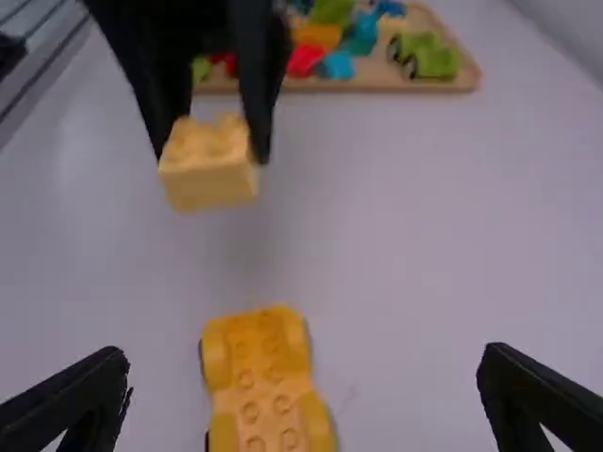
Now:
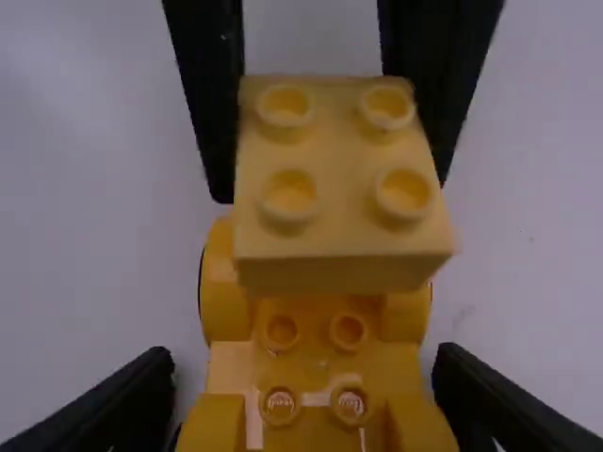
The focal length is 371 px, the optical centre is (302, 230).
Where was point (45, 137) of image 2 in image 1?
[111, 278]
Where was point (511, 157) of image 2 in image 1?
[394, 296]
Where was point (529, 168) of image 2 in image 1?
[405, 303]
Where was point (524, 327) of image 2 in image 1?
[386, 405]
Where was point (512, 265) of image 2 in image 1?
[384, 367]
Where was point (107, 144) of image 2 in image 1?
[149, 284]
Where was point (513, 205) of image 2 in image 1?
[391, 329]
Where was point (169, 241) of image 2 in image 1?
[186, 350]
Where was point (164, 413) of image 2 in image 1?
on the gripper
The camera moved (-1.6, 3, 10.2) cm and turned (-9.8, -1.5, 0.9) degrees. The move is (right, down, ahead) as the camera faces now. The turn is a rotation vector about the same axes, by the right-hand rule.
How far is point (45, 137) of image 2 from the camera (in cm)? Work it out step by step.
Match in image 1: (111, 278)
Lens distortion: small
Without the rotation = (111, 278) rotated by (9.8, 1.5, -0.9) degrees = (125, 217)
Parallax in x = 125 - 45 = 80 px
Pixels from centre = 125 - 302 = -177 px
Depth = (focal length · move right - pixels from centre · move ahead) / parallax = (371 · (-1.6) - (-177) · 10.2) / 80 = (-593.6 - (-1805.4)) / 80 = 1211.8 / 80 = 15.1 cm
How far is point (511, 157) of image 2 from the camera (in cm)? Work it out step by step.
Match in image 1: (394, 296)
Lens distortion: small
Without the rotation = (394, 296) rotated by (9.8, 1.5, -0.9) degrees = (403, 231)
Parallax in x = 403 - 511 = -108 px
Pixels from centre = 403 - 302 = 101 px
Depth = (focal length · move right - pixels from centre · move ahead) / parallax = (371 · (-1.6) - 101 · 10.2) / (-108) = (-593.6 - 1030.2) / (-108) = -1623.8 / (-108) = 15.0 cm
